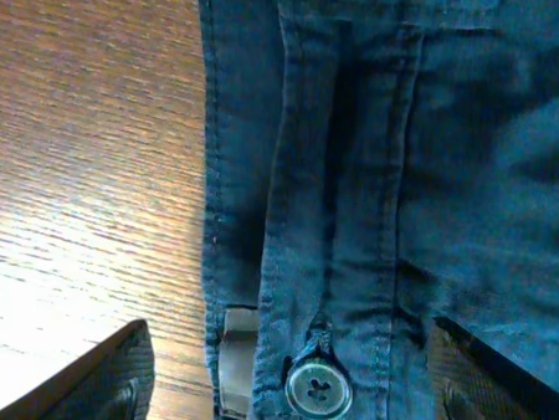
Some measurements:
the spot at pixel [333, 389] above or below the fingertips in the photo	Below.
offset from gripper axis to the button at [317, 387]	8mm to the right and 25mm down.
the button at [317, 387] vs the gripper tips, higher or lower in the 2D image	Lower.
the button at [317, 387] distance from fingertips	27mm.
